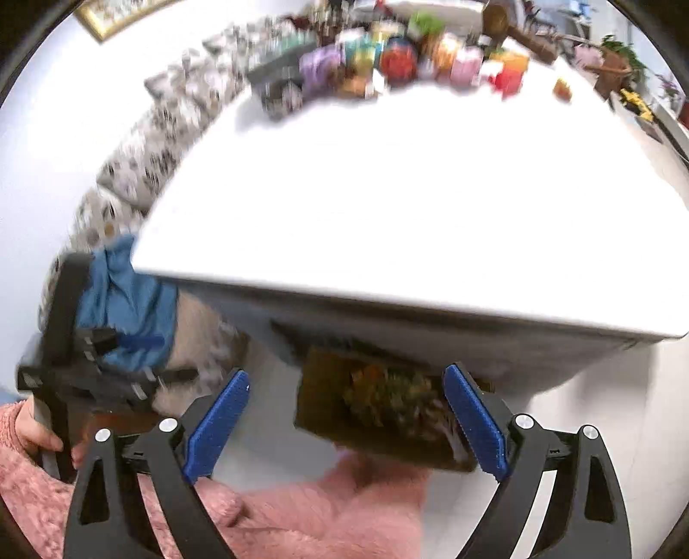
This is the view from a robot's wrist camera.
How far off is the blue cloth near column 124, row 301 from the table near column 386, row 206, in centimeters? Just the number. 85.9
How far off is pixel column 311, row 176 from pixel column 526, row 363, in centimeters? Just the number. 36.1
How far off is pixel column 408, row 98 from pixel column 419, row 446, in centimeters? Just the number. 69.6
